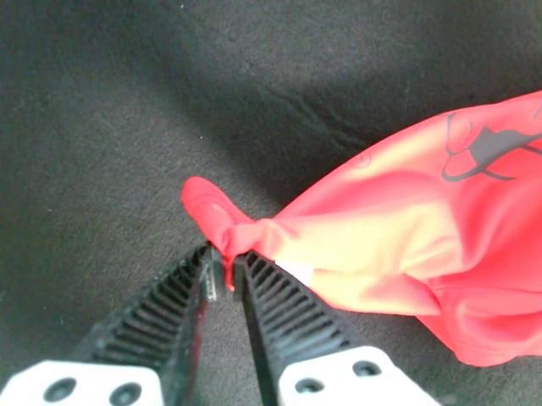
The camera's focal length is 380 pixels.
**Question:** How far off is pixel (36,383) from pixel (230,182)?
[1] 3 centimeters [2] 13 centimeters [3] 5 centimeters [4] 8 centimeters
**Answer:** 2

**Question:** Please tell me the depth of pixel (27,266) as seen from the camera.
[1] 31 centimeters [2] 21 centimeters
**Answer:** 2

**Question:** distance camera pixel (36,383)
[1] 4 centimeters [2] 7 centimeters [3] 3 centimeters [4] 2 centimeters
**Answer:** 2

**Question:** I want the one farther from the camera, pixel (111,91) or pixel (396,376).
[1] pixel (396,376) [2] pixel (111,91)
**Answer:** 2

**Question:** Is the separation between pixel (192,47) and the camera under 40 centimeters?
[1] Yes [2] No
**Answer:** 1

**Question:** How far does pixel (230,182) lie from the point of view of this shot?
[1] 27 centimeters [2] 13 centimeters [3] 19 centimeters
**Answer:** 3

